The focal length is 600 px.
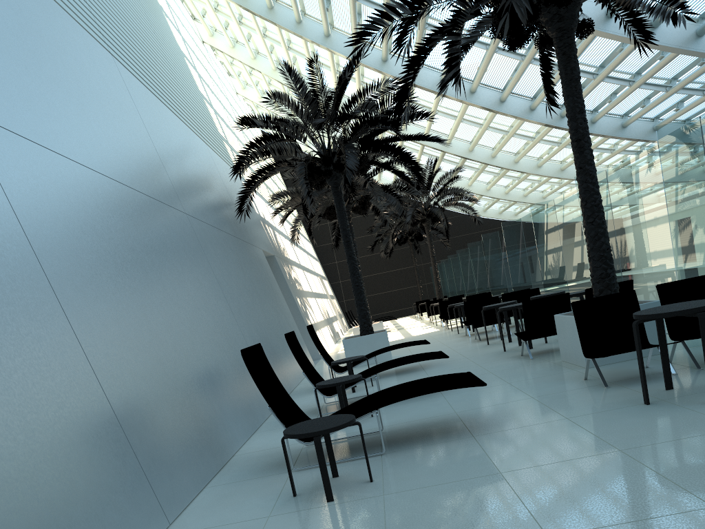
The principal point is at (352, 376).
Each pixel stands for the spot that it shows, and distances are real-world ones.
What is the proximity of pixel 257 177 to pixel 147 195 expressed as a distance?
18.9ft

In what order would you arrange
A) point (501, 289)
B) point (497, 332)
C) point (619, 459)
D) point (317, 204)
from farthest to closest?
point (501, 289)
point (317, 204)
point (497, 332)
point (619, 459)

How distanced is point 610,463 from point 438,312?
21427 millimetres

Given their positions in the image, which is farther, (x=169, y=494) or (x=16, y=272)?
(x=169, y=494)

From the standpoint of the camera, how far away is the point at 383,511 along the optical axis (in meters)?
3.87

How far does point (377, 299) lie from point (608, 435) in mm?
33916

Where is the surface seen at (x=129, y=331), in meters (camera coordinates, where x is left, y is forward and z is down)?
(1.96, 5.29, -0.39)

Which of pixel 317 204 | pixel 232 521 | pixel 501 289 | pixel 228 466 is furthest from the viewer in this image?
pixel 501 289

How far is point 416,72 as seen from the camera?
27.0 feet

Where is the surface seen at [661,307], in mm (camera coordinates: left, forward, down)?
(-2686, 5209, -596)

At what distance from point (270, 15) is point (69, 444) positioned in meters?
18.7

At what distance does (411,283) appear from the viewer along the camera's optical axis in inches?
1487

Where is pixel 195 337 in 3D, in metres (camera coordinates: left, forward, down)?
(1.84, 7.00, -0.46)

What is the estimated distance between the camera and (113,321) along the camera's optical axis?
505cm

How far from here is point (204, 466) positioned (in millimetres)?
5602

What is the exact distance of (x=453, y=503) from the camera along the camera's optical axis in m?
3.74

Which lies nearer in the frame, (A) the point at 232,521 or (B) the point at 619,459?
(B) the point at 619,459

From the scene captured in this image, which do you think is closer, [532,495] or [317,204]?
[532,495]

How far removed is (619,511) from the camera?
3.14 meters

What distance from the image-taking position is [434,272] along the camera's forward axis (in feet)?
86.6

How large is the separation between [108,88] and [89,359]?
5.29 metres

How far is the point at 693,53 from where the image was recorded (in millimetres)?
12589

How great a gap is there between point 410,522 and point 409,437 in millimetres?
2177
